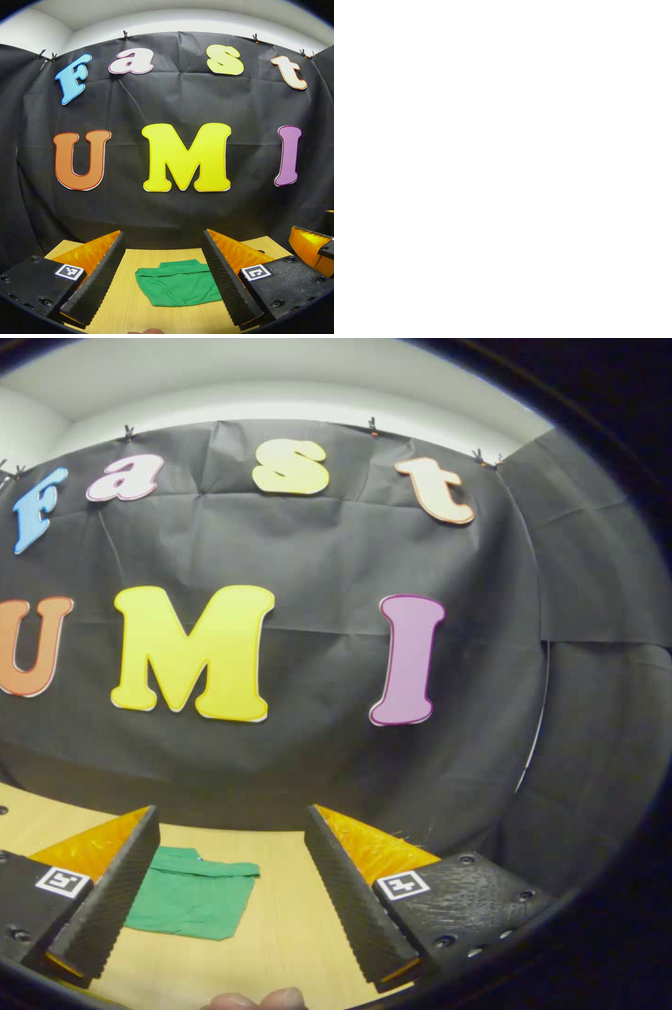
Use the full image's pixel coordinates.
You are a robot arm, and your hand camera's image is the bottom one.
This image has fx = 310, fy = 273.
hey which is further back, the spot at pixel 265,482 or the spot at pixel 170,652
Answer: the spot at pixel 265,482
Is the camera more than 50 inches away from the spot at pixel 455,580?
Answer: no
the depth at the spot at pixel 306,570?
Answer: 25.2 inches
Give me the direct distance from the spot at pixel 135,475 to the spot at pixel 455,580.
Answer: 37.3 inches
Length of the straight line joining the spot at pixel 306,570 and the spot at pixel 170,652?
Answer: 14.4 inches
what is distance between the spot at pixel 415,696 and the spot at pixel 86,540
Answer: 36.6 inches
